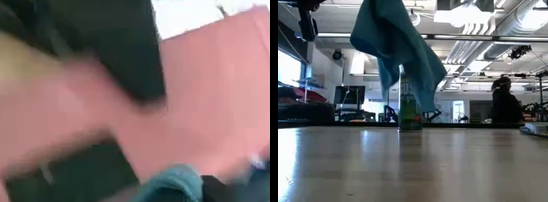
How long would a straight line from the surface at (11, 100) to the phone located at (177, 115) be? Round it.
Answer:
around 6 cm
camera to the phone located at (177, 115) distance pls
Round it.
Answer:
around 12 cm
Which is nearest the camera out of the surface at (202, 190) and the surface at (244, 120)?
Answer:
the surface at (202, 190)
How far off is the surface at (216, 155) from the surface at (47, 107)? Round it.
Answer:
around 6 cm
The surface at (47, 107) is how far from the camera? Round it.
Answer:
around 12 cm
